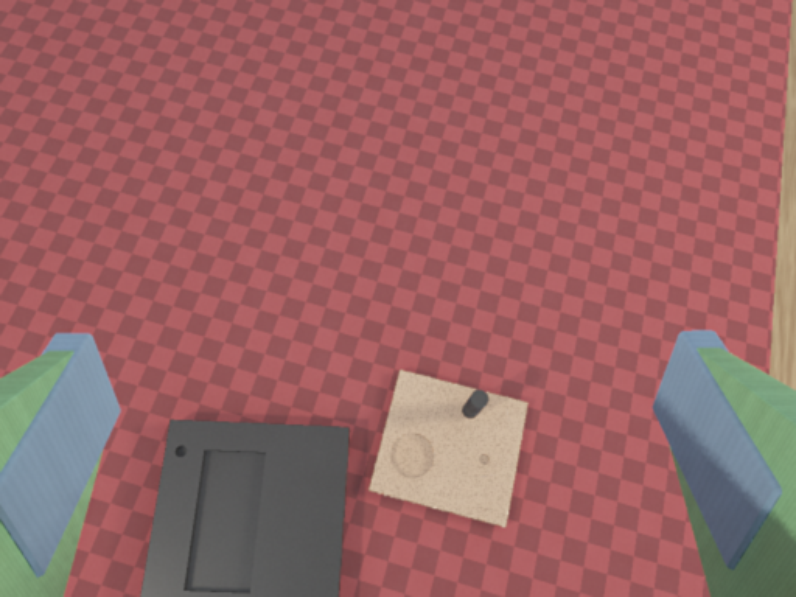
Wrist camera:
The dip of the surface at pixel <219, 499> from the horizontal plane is 0 degrees.
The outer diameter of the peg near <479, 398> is 12mm.
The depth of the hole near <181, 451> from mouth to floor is 6mm.
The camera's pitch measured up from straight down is 21 degrees.
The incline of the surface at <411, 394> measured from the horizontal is 0 degrees.
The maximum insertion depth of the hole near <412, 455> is 4mm.
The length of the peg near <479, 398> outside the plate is 43mm.
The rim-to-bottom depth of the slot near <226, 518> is 6mm.
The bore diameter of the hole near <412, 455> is 31mm.
